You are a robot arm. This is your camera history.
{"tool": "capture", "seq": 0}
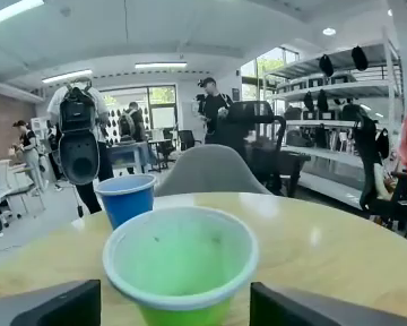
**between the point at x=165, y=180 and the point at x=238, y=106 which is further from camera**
Looks like the point at x=238, y=106.

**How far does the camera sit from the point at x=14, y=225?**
Somewhere near 144 centimetres.

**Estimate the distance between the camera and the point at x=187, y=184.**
Somewhere near 76 centimetres.

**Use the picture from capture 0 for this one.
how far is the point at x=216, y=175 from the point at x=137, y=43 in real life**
Close to 391 centimetres.

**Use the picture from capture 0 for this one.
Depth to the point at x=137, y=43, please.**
It's about 328 centimetres away.

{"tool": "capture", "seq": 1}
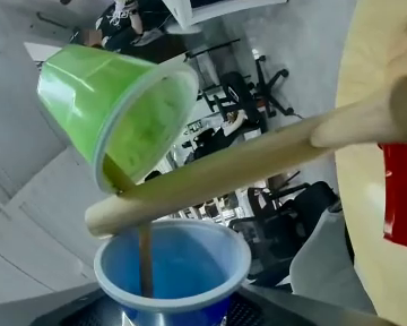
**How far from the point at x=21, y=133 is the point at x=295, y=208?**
Around 318 centimetres.

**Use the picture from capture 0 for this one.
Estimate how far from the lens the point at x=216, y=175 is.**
Somewhere near 75 centimetres.

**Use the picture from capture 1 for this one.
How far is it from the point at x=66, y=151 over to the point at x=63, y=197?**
71 centimetres or so.

